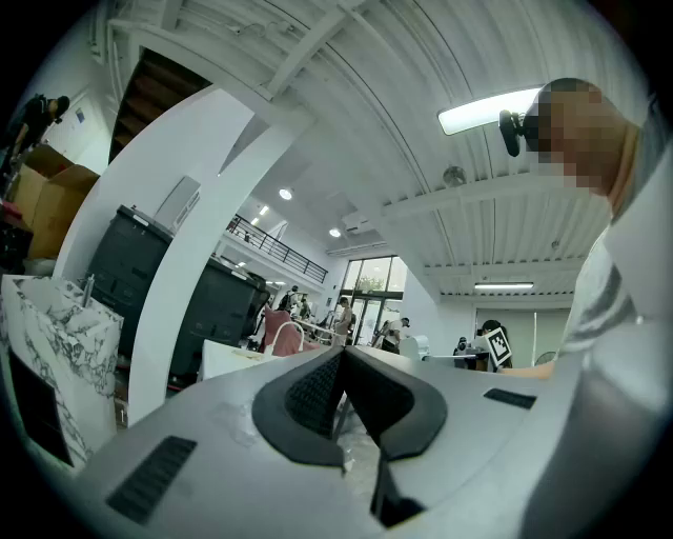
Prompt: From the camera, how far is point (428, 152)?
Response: About 3.9 feet from the camera.

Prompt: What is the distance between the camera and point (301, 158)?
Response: I'd say 14.0 feet.

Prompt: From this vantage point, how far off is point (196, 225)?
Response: Around 2.2 feet.

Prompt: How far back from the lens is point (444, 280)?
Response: Looks like 11.4 feet.

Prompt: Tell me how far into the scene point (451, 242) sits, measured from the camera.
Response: It's 7.3 feet away.

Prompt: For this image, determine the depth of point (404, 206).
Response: Point (404, 206) sits about 6.1 feet away.

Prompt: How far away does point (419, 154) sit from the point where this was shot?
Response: 4.1 feet from the camera.

